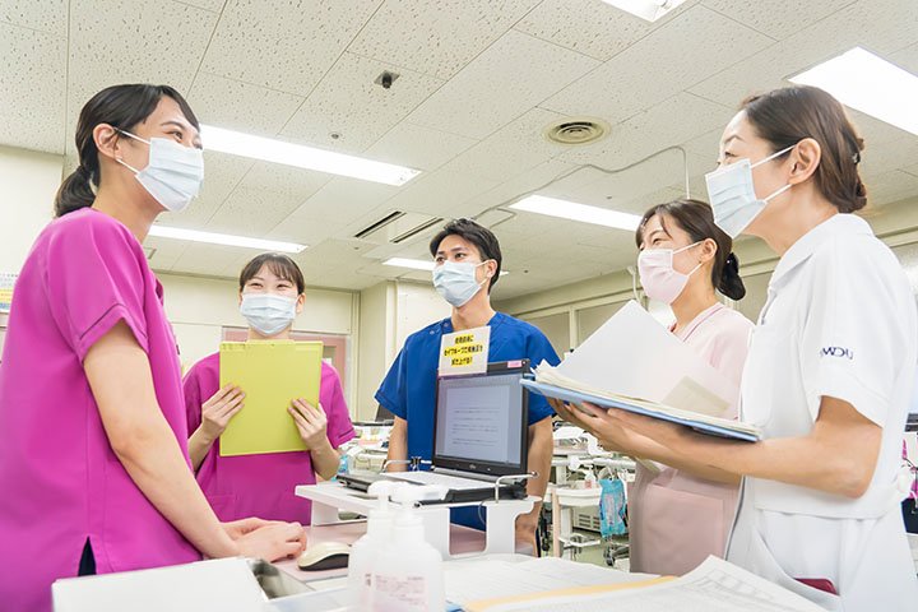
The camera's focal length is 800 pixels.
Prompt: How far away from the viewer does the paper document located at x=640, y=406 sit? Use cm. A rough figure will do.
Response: It's about 97 centimeters away.

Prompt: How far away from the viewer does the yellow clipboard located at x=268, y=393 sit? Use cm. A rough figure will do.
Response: It's about 164 centimeters away.

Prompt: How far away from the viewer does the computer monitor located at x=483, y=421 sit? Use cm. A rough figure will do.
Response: It's about 153 centimeters away.

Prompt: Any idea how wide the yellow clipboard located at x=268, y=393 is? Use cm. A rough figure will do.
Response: My estimate is 24 centimeters.

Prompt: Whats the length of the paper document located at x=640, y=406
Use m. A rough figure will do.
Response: I make the paper document located at x=640, y=406 about 0.30 meters.

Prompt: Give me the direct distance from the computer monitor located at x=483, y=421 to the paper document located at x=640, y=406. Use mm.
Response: About 594 millimeters, straight-line.

